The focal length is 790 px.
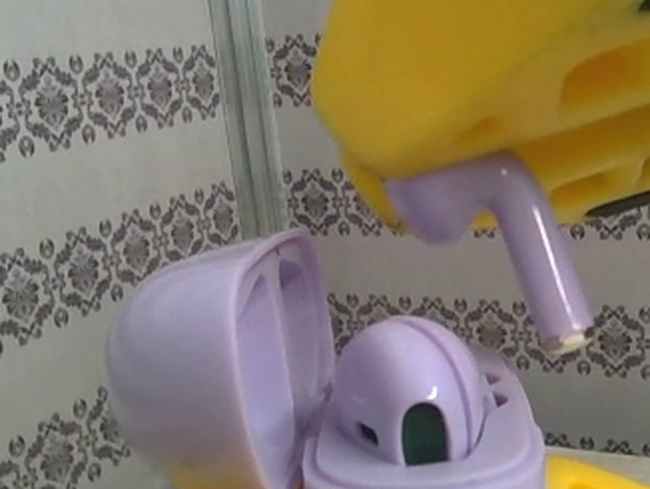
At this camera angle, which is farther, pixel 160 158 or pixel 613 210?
pixel 160 158

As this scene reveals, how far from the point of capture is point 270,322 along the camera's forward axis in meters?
0.075

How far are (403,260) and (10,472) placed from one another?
1.249 feet

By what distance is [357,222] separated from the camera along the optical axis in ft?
2.616

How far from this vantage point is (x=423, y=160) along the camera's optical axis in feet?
0.264

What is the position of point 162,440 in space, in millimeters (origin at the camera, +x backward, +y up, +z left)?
(-69, -16, 13)

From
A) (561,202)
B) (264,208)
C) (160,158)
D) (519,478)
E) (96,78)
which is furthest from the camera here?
(264,208)

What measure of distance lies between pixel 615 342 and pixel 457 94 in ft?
2.228

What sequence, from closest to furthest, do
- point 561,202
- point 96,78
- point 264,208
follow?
point 561,202 → point 96,78 → point 264,208

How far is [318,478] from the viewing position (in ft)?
0.205

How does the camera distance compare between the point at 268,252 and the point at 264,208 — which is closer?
the point at 268,252

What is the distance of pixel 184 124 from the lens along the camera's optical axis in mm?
753

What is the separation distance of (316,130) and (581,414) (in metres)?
0.379

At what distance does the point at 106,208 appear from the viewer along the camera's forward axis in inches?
26.70

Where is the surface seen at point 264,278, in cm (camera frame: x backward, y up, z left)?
(-7.6, -0.3, 0.6)

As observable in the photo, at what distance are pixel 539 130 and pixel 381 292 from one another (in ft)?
2.394

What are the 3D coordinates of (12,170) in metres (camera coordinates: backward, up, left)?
(-0.600, 0.054, 0.224)

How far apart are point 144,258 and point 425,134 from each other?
25.99 inches

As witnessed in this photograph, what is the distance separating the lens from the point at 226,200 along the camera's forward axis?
80.9cm

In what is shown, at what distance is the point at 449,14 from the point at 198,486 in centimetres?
4.8

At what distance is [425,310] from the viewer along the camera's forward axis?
2.581 ft

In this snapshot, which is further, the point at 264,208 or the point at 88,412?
the point at 264,208

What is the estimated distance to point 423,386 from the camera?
0.063 metres
